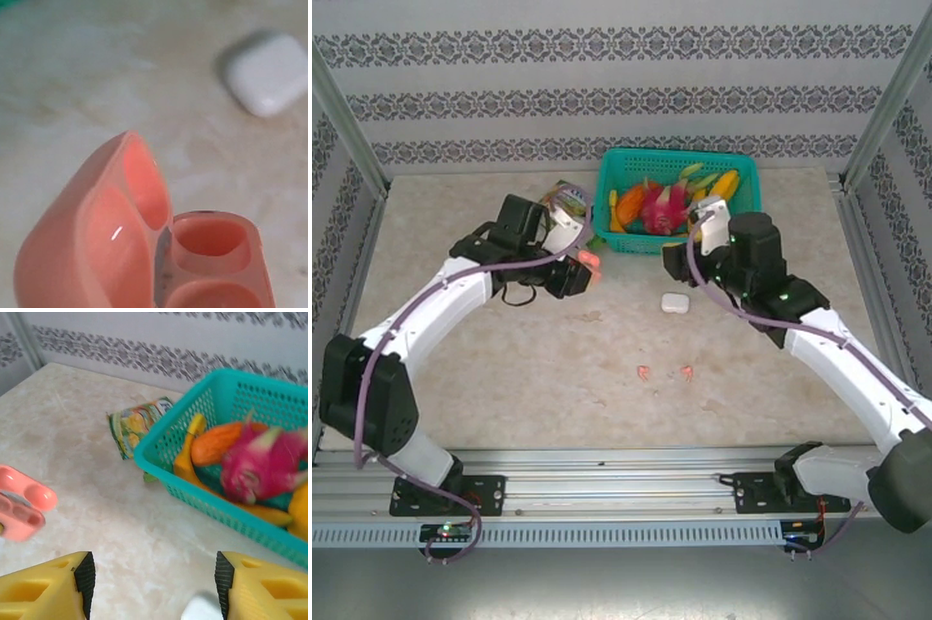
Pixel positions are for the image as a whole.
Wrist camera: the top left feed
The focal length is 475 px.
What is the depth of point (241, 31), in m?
0.327
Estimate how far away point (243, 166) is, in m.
0.301
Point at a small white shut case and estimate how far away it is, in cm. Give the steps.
Position in the image: (269, 72)
Endpoints: (250, 47), (292, 102)
Size in the image = sqrt((292 - 250)^2 + (102 - 47)^2) = 69 px
True size: about 4.5 cm
Depth = focal length * true size / size in the image = 475 * 4.5 / 69 = 31.0 cm
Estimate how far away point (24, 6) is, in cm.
28.8
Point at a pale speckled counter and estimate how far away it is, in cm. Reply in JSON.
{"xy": [12, 161], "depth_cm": 26.2}
